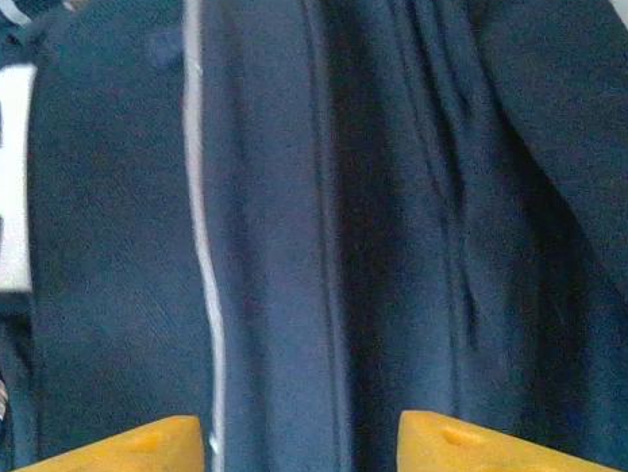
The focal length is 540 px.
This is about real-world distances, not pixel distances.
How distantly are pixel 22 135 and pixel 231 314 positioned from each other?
6.39 inches

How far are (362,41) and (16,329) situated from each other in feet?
0.707

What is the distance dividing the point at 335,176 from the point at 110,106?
11.4 cm

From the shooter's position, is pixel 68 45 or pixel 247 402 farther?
pixel 68 45

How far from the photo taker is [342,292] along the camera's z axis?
0.145 meters

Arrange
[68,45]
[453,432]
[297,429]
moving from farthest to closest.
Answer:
[68,45] > [297,429] > [453,432]

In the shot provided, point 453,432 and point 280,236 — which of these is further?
point 280,236

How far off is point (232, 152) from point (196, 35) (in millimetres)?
43

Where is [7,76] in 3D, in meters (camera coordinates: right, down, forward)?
(-0.156, -0.081, 0.263)

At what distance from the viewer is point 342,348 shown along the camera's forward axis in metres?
0.143

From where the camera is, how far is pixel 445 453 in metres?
0.073

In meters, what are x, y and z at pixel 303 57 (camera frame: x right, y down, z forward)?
(-0.003, -0.052, 0.156)

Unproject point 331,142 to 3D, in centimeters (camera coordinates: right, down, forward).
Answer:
(0.5, -2.6, 15.1)

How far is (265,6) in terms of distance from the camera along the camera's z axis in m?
0.160

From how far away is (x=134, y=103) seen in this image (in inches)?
8.03

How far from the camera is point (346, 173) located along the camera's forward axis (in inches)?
5.90

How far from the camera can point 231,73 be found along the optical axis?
164mm

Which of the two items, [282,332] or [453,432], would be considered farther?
[282,332]

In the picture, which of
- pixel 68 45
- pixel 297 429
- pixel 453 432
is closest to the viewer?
pixel 453 432

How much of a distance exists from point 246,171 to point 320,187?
0.027 meters

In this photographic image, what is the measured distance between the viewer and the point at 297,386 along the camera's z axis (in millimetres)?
149

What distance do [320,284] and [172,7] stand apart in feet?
0.385

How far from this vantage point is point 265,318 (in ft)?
0.513
